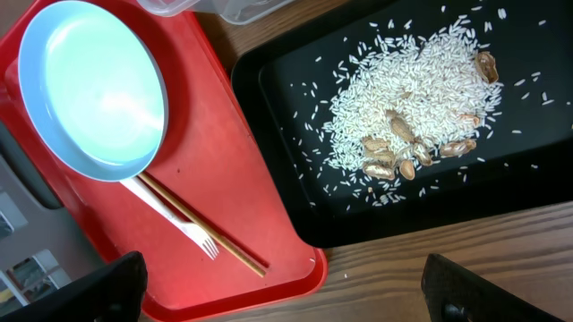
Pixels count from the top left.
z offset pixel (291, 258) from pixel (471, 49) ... 112 millimetres
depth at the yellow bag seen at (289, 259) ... Not in view
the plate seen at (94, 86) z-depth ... 317 millimetres
